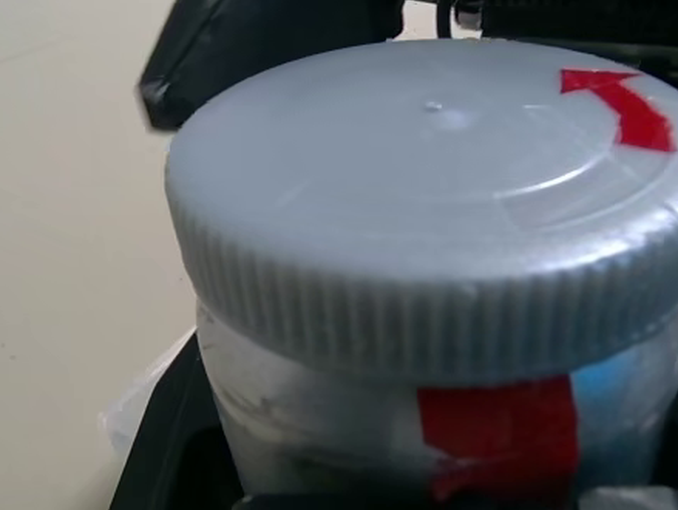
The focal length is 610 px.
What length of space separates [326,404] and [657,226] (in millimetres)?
36

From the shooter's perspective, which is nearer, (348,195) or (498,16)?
(348,195)

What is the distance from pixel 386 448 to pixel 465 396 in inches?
0.40

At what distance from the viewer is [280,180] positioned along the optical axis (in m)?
0.063

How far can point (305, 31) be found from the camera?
116 mm

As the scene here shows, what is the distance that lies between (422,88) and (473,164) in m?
0.019

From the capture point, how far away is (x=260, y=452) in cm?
7.3

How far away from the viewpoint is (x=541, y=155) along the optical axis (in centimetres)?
6.4

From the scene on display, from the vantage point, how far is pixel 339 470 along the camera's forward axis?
0.217 feet

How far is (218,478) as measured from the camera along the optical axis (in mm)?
84

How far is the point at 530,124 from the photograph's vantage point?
0.069 m

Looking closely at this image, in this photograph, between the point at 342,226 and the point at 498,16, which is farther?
the point at 498,16

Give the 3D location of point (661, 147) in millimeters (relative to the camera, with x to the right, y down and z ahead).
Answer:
(35, -12, 64)

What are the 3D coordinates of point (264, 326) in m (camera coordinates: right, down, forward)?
(-0.007, 0.007, 0.061)

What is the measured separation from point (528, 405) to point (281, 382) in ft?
0.083

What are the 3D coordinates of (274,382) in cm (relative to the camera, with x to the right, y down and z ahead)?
(-0.7, 1.4, 6.5)

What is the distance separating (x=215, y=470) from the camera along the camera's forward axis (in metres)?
0.084

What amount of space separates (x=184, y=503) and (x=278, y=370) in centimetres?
2.6

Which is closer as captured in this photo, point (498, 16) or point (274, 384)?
point (274, 384)

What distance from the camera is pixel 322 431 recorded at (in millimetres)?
64
